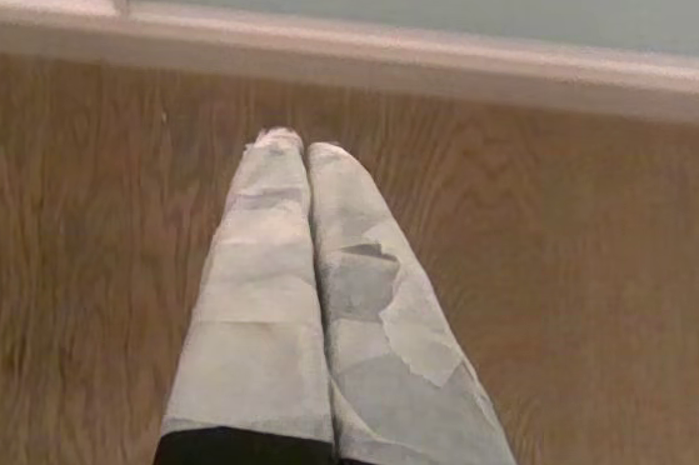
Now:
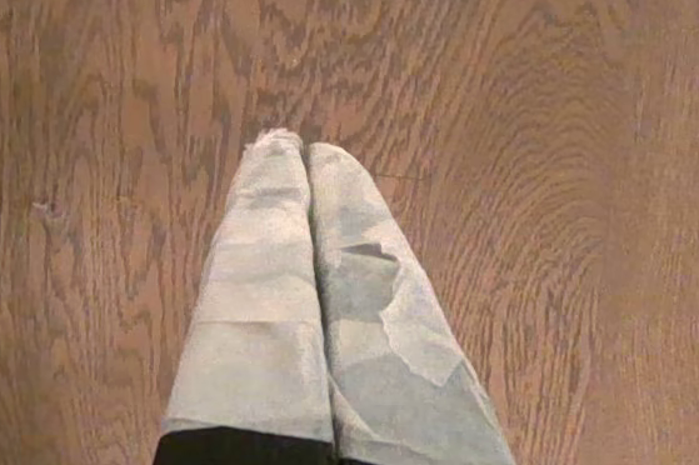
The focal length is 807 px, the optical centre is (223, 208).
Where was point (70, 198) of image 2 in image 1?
[84, 350]
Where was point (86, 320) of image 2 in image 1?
[94, 460]
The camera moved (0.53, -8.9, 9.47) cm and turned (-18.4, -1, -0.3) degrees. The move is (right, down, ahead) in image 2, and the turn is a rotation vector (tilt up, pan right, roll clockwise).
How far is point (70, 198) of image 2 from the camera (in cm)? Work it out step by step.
Match in image 1: (84, 350)
Lens distortion: small
Without the rotation = (84, 350) rotated by (18.4, 1, 0.3) degrees = (99, 88)
Shift in y = 88 - 198 = -110 px
Pixels from centre = 88 - 208 = -120 px
Depth = (focal length * move down - pixels from centre * move ahead) / shift = (807 * (-8.9) - (-120) * 9.47) / (-110) = (-7182.3 - (-1136.4)) / (-110) = -6045.9 / (-110) = 55.0 cm
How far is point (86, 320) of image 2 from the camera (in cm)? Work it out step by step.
Match in image 1: (94, 460)
Lens distortion: small
Without the rotation = (94, 460) rotated by (18.4, 1, 0.3) degrees = (113, 192)
Shift in y = 192 - 320 = -128 px
Pixels from centre = 192 - 208 = -16 px
Depth = (focal length * move down - pixels from centre * move ahead) / shift = (807 * (-8.9) - (-16) * 9.47) / (-128) = (-7182.3 - (-151.52)) / (-128) = -7030.78 / (-128) = 54.9 cm
